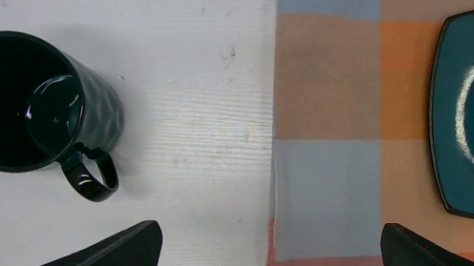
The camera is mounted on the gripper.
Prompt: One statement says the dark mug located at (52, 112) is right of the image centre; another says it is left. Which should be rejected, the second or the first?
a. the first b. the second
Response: a

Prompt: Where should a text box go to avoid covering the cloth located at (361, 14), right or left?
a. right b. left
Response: b

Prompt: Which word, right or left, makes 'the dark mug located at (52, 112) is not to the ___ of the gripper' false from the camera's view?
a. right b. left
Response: b

